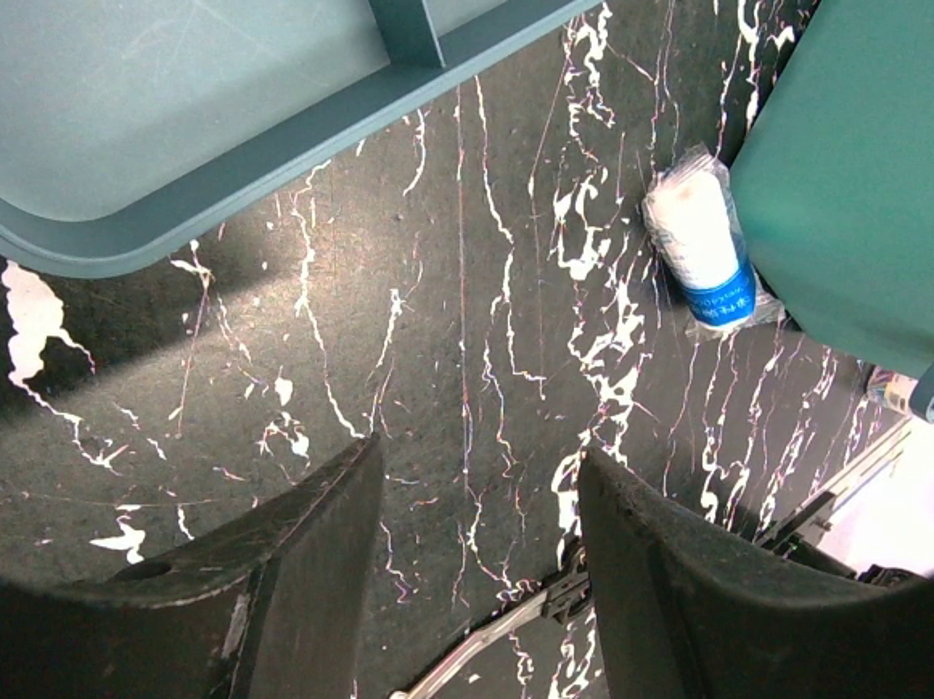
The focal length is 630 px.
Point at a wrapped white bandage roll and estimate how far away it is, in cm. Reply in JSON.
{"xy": [700, 249], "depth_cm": 26.7}
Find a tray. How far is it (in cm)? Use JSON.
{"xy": [224, 129], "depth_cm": 15.4}
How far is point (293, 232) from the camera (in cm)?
17.8
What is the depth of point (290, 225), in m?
0.177
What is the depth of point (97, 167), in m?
0.140
